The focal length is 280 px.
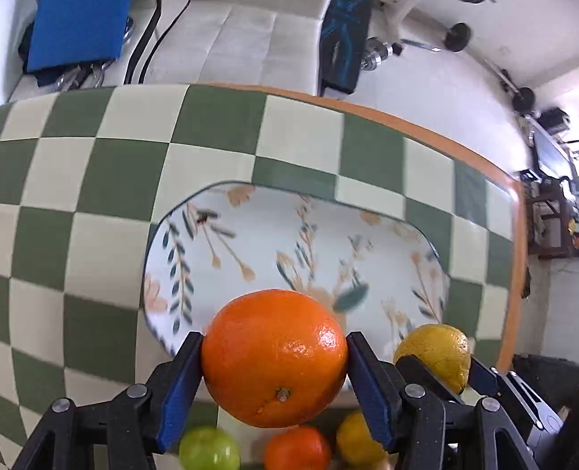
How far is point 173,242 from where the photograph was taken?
0.195 metres

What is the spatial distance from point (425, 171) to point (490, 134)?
5.776 feet

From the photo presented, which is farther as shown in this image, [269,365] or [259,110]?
[259,110]

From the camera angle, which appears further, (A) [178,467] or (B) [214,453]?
(A) [178,467]

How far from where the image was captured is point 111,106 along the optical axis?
0.688 ft

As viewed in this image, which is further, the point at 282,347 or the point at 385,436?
the point at 282,347

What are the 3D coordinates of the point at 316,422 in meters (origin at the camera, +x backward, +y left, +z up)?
(-0.224, -0.030, -0.183)

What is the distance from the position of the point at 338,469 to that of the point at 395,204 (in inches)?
11.69

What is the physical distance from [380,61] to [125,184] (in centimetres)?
134.8

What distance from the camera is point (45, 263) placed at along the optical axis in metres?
0.179

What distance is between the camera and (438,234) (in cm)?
28.1

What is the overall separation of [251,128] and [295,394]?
22.2 cm

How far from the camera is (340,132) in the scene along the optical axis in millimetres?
262

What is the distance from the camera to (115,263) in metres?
0.199

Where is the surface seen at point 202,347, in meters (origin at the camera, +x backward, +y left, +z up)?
(-0.099, 0.034, -0.044)

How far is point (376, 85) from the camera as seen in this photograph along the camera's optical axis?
1.178 m

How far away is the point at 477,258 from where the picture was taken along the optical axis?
0.970 ft

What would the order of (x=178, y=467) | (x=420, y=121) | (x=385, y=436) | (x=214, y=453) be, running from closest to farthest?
(x=385, y=436)
(x=214, y=453)
(x=178, y=467)
(x=420, y=121)

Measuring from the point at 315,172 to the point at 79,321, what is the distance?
25.6 centimetres

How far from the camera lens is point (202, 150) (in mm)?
227

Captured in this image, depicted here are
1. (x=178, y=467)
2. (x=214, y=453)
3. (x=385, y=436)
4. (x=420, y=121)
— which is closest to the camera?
(x=385, y=436)

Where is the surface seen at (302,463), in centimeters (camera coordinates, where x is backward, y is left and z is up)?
(-17.2, -1.4, -19.0)

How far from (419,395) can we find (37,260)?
0.299m
